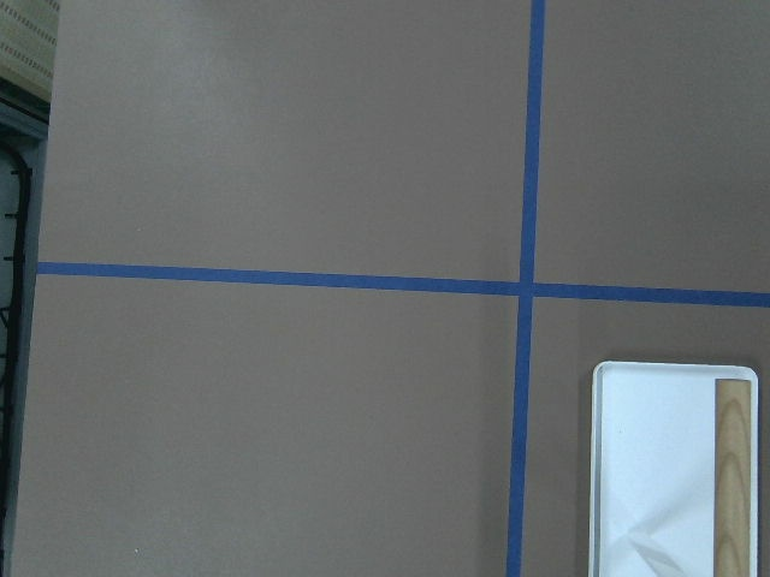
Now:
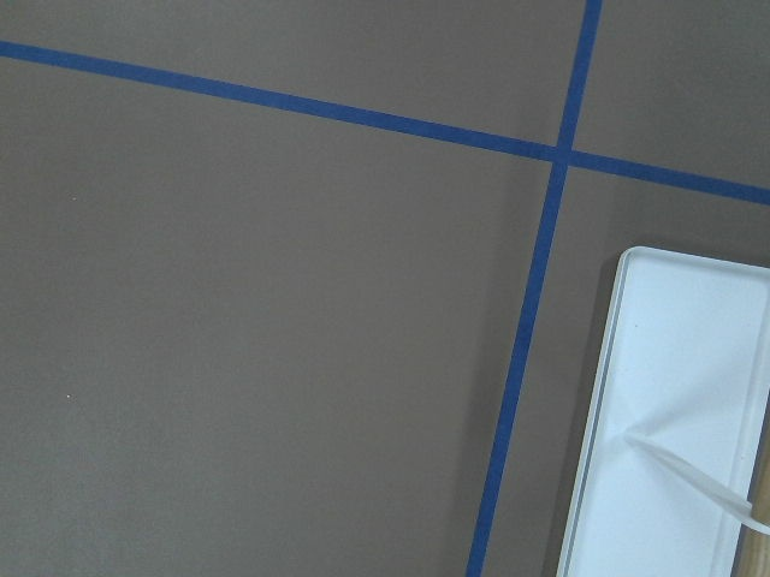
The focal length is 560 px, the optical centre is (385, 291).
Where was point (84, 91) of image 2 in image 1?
[127, 293]
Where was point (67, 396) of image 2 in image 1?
[135, 550]
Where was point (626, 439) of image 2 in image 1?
[629, 540]
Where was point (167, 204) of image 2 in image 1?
[201, 376]
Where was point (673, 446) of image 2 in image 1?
[676, 542]
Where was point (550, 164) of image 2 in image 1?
[516, 297]
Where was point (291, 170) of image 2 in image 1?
[298, 333]
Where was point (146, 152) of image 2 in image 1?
[179, 335]
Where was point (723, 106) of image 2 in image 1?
[662, 225]
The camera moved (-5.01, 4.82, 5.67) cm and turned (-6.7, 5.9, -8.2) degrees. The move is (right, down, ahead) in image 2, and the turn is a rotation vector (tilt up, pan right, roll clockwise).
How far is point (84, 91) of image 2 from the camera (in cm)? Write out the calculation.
Match in image 1: (127, 293)
Lens distortion: small
Without the rotation = (127, 293) rotated by (6.7, -5.9, 8.2) degrees = (58, 182)
Disparity in y = 182 - 91 = 91 px
Pixels from centre = 182 - 291 = -109 px
Depth = (focal length × move down - pixels from centre × move ahead) / disparity = (560 × 4.82 - (-109) × 5.67) / 91 = (2699.2 - (-618.03)) / 91 = 3317.23 / 91 = 36.5 cm
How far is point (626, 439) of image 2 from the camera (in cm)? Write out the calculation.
Match in image 1: (629, 540)
Lens distortion: small
Without the rotation = (629, 540) rotated by (6.7, -5.9, 8.2) degrees = (524, 484)
Disparity in x = 524 - 626 = -102 px
Pixels from centre = 524 - 385 = 139 px
Depth = (focal length × move right - pixels from centre × move ahead) / disparity = (560 × (-5.01) - 139 × 5.67) / (-102) = (-2805.6 - 788.13) / (-102) = -3593.73 / (-102) = 35.2 cm
